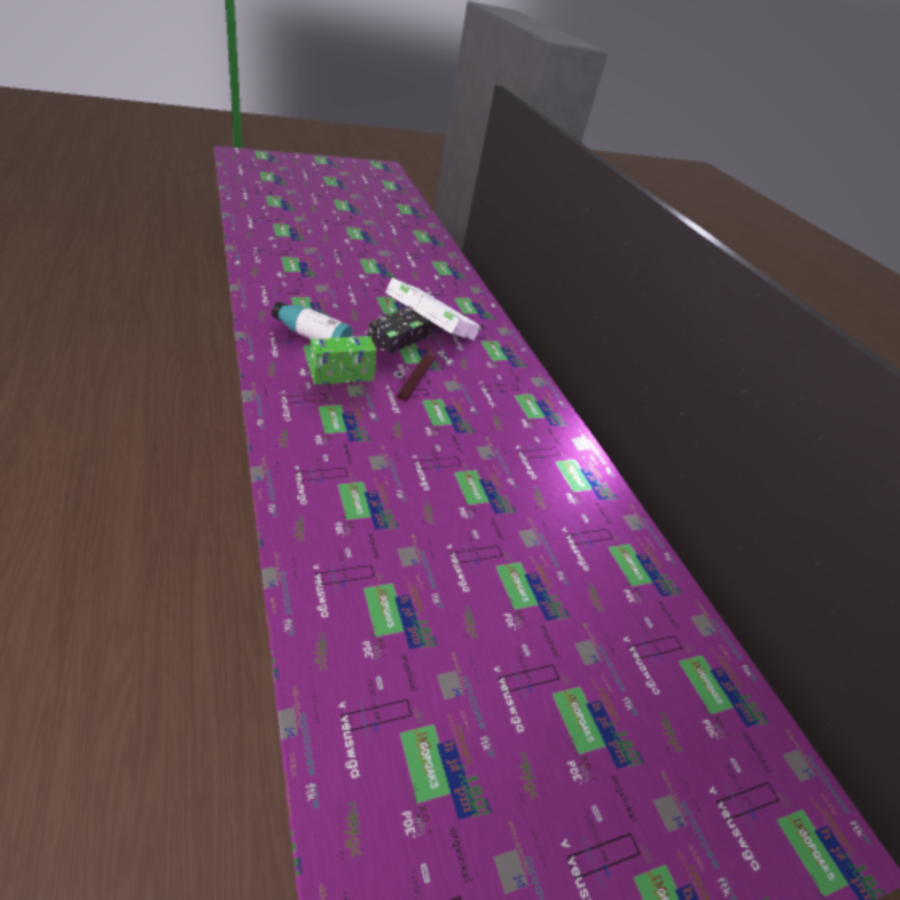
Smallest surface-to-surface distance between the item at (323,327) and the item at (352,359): 33 mm
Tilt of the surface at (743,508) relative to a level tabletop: 90°
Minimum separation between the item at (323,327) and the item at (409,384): 120 mm
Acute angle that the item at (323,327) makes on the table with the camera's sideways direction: 25°
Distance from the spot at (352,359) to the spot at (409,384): 97 mm
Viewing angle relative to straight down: 49°
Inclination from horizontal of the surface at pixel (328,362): 90°
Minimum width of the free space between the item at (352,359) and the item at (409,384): 49 mm
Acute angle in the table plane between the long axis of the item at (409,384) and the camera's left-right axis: 72°
